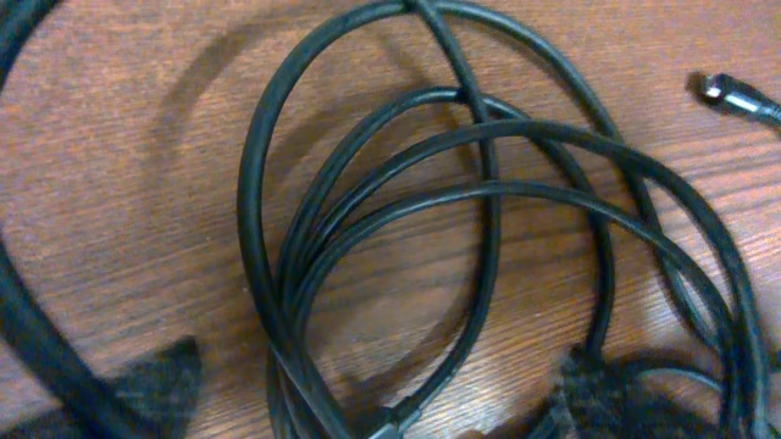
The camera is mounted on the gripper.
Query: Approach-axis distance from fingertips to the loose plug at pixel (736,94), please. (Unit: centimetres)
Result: 11.7 centimetres
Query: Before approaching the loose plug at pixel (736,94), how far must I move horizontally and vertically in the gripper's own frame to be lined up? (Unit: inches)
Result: right 6.3 inches, up 1.8 inches
